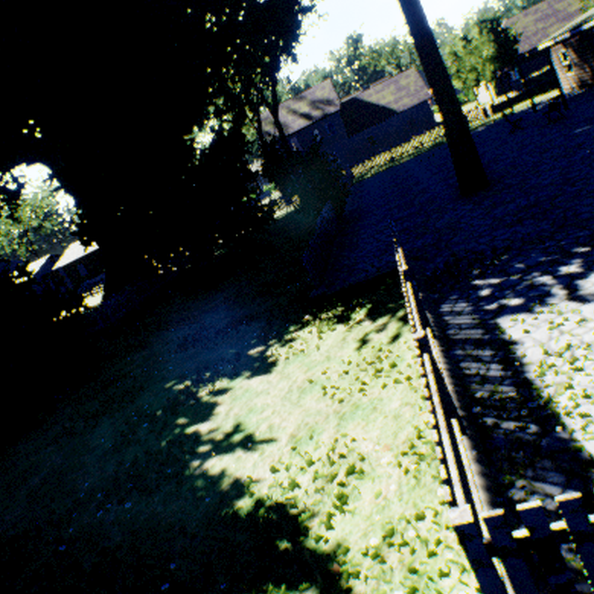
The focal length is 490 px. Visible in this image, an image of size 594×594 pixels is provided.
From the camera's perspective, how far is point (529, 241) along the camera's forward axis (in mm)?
10144

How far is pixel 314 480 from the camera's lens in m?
5.99

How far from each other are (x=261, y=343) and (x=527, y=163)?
11708 millimetres

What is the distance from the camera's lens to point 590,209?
1032 cm

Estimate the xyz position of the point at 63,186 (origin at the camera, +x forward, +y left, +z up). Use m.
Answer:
(23.67, 11.94, 5.66)

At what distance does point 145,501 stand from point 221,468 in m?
1.24

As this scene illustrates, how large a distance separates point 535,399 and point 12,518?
8661mm

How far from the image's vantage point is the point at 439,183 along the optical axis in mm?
21012

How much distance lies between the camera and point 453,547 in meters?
4.36

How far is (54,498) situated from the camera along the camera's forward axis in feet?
28.4

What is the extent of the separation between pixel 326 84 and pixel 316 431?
62.6 m

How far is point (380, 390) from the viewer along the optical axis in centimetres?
728

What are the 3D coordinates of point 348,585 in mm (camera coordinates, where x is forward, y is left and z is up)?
(4414, -413, -2446)

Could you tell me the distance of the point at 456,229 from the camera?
13296mm

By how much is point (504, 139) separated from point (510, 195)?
1238 centimetres

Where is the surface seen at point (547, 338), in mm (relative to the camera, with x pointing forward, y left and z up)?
(6640, -3232, -512)

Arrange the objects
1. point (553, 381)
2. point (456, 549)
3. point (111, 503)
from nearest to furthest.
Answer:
point (456, 549), point (553, 381), point (111, 503)

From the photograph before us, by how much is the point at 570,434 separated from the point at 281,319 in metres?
8.30

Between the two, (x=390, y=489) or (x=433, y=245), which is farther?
(x=433, y=245)

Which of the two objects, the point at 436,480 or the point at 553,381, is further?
the point at 553,381

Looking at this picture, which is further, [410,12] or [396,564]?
[410,12]

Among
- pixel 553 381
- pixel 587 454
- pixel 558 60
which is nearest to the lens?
pixel 587 454

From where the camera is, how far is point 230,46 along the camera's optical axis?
30502mm
